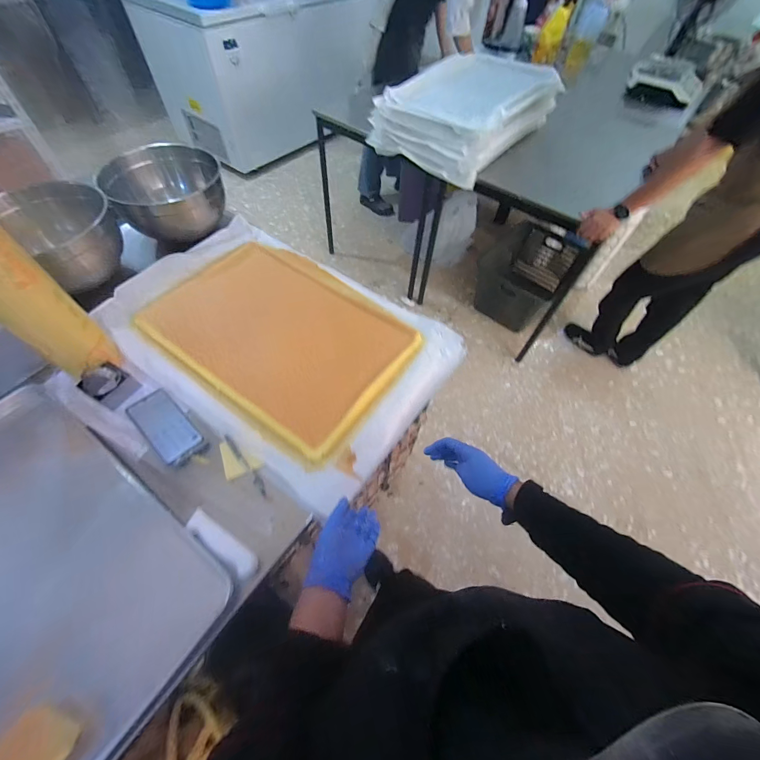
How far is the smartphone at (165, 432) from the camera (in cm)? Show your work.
Edge pixels: (143, 397), (190, 458)
Physical span parallel to the image plane ≈ 14.7 cm
Apparent span = √((190 − 143)² + (458 − 397)²) = 77 px
Focal length ≈ 330 px
Distance from the camera = focal length × physical span / apparent span = 330 × 14.7 / 77 = 63.0 cm
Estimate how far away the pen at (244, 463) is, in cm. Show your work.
Edge pixels: (225, 436), (266, 493)
Physical span parallel to the image plane ≈ 12.7 cm
Apparent span = √((266 − 225)² + (493 − 436)²) = 70 px
Distance from the camera = focal length × physical span / apparent span = 330 × 12.7 / 70 = 59.9 cm
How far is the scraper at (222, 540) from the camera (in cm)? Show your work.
Edge pixels: (192, 514), (254, 574)
Physical span parallel to the image plane ≈ 14.1 cm
Apparent span = √((254 − 192)² + (574 − 514)²) = 86 px
Distance from the camera = focal length × physical span / apparent span = 330 × 14.1 / 86 = 54.1 cm
